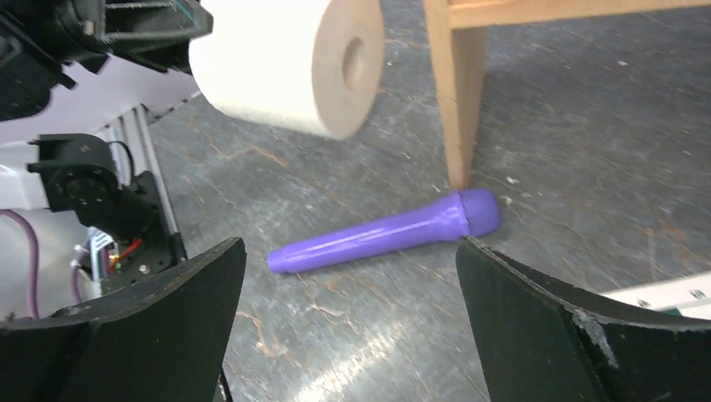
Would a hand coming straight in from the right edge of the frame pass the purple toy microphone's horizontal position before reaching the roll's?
yes
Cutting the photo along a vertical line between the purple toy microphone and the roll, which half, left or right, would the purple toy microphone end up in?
right
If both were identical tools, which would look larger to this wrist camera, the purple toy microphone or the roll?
the roll
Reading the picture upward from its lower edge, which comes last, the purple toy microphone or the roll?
the roll
